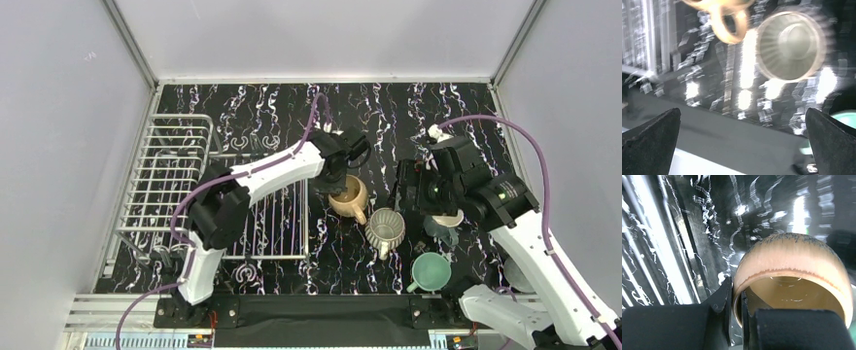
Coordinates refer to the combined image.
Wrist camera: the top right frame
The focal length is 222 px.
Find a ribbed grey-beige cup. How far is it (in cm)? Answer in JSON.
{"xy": [790, 44], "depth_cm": 34.0}
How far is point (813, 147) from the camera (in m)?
0.132
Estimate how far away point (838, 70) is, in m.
0.325
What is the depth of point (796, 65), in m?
0.337
